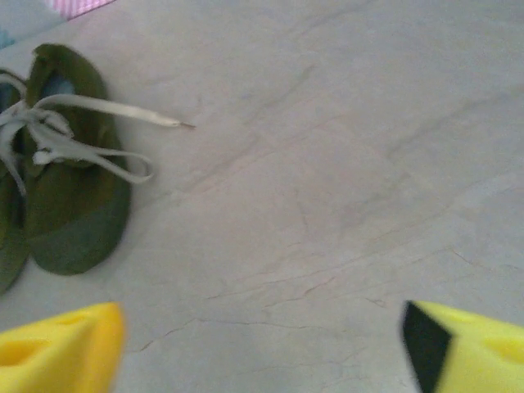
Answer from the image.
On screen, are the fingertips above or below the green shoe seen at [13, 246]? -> In the photo, the fingertips are below the green shoe seen at [13, 246].
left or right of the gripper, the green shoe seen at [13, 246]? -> Confirmed: left.
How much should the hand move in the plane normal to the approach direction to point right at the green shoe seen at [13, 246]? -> The gripper should go 0.237 metres left and 0.104 metres down.
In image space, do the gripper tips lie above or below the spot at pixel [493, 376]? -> In the photo, the gripper tips are above the spot at pixel [493, 376].
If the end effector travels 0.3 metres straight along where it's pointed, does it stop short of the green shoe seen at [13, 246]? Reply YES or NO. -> NO
